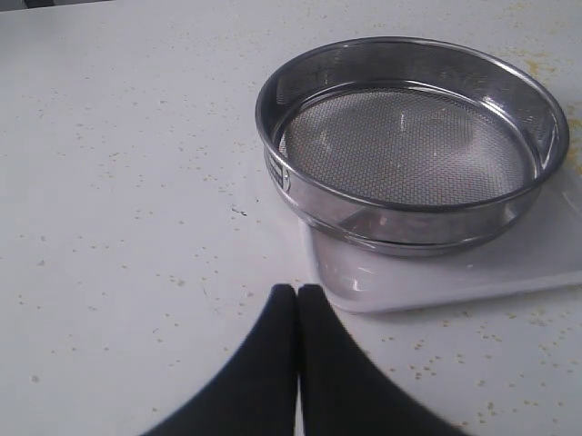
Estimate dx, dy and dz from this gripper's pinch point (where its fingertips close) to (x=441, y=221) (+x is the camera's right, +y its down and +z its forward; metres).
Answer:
(0.082, -0.019, 0.128)

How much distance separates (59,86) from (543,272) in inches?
18.62

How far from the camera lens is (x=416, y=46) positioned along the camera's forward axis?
378 millimetres

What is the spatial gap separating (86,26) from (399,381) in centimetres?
56.5

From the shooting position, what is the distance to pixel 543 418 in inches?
8.61

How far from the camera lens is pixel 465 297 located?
0.865 feet

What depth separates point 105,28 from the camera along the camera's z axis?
1.879 feet

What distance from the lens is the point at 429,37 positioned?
500 mm

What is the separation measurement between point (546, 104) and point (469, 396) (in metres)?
0.201

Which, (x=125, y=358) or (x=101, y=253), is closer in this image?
(x=125, y=358)

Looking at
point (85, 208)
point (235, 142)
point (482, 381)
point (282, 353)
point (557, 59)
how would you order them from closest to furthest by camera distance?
point (282, 353) < point (482, 381) < point (85, 208) < point (235, 142) < point (557, 59)

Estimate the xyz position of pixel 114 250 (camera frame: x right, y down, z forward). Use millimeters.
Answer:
(-120, 36, 308)

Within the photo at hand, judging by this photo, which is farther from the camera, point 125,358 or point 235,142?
point 235,142

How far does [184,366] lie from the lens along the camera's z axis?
0.804 feet

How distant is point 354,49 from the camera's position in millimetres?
379

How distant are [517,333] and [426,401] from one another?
0.222 ft

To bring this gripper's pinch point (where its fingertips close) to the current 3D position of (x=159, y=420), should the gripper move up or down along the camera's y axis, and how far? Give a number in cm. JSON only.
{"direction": "down", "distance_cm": 8.0}

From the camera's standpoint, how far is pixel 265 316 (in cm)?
9.7

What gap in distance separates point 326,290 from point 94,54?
1.378 feet

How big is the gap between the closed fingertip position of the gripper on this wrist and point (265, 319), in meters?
0.026

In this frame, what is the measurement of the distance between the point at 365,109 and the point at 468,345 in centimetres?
21.3

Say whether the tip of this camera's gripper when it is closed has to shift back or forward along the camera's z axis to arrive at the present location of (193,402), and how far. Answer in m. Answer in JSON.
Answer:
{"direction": "back", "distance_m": 0.052}

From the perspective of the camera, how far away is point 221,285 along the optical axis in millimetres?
281

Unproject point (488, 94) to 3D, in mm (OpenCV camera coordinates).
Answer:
(160, -83, 362)

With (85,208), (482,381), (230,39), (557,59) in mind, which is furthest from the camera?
(230,39)

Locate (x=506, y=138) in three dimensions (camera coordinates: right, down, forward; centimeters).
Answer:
(16.4, -4.5, 34.2)

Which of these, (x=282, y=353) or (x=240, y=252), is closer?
(x=282, y=353)
